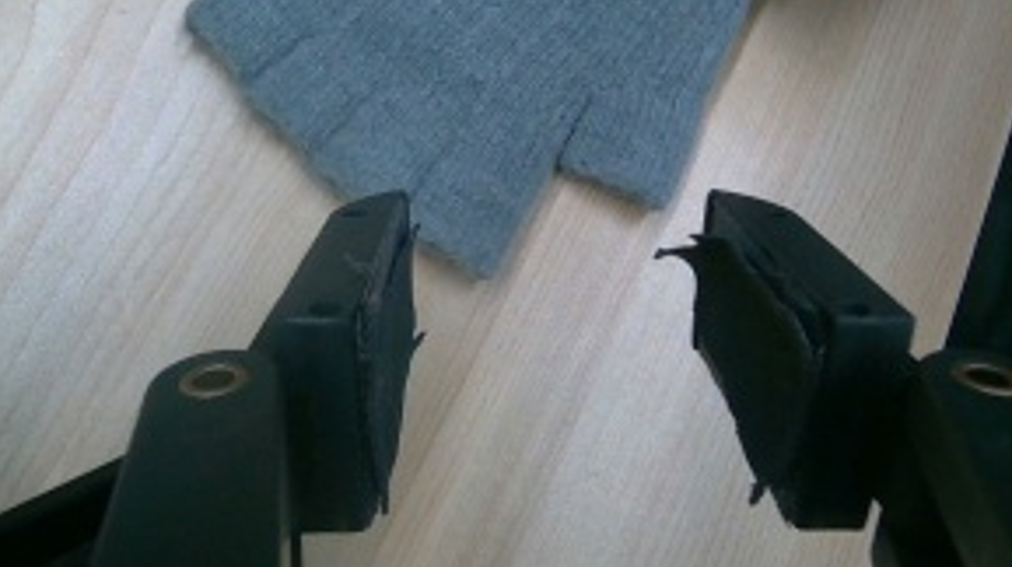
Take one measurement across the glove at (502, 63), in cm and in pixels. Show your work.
Real size ≈ 12.7 cm
Edge pixels: (222, 63), (719, 63)
Size in the image = 719 − 222 = 497 px
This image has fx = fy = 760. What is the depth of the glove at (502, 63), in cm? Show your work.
Depth = focal length × real size ÷ size in the image = 760 × 12.7 ÷ 497 = 19.4 cm
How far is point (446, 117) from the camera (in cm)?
18.6
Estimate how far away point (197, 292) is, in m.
0.168
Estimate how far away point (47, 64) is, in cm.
17.2
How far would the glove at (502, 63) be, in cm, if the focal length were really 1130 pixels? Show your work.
Depth = focal length × real size ÷ size in the image = 1130 × 12.7 ÷ 497 = 28.9 cm
